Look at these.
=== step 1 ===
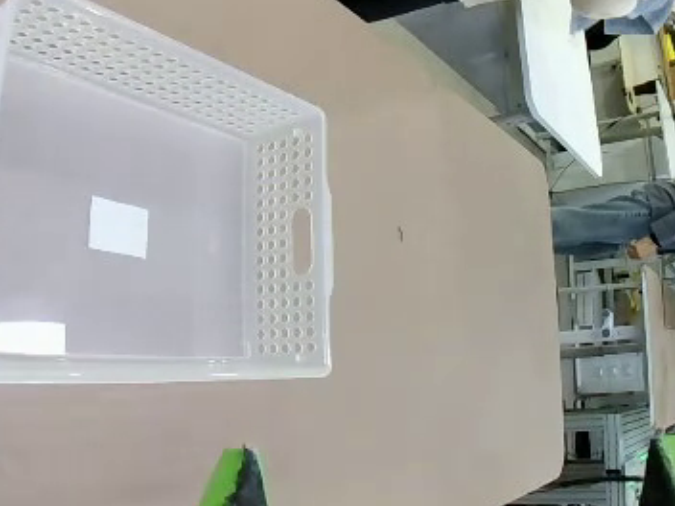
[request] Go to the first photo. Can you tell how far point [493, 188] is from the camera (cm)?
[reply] approximately 101.2 centimeters
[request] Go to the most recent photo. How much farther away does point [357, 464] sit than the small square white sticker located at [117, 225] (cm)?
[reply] approximately 18.8 centimeters
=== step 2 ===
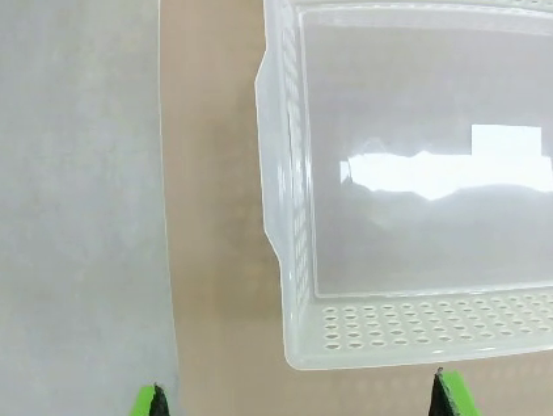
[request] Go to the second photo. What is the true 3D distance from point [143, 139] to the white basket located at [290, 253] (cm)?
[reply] approximately 100.6 centimeters
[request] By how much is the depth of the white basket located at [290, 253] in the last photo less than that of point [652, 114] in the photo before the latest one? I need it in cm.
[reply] 393.5 centimeters
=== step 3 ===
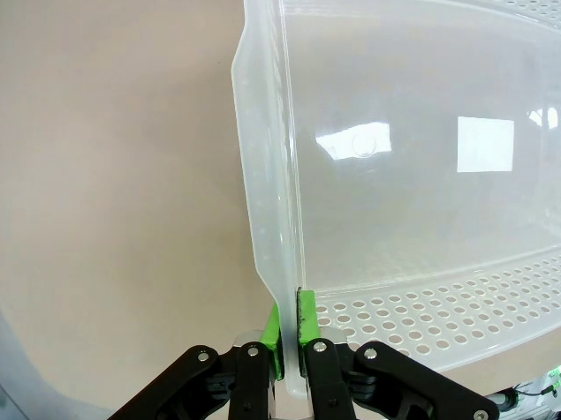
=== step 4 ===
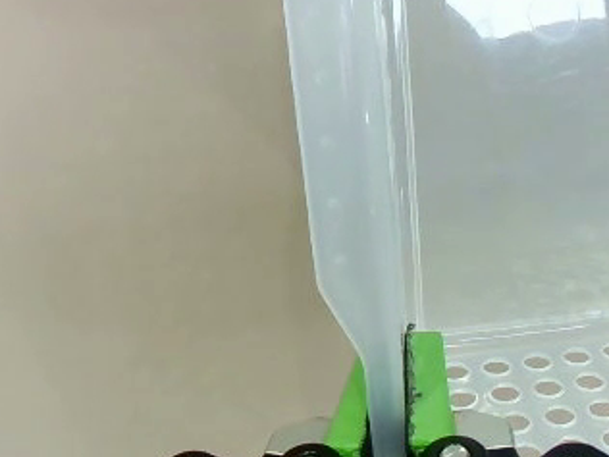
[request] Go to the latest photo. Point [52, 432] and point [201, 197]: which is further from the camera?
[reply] point [52, 432]
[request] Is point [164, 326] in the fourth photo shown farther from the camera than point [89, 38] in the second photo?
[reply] no
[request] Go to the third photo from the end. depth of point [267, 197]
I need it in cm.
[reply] approximately 21.9 centimeters
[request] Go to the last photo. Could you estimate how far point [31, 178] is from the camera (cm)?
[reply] approximately 24.3 centimeters
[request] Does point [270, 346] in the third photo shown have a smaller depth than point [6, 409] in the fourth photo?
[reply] yes
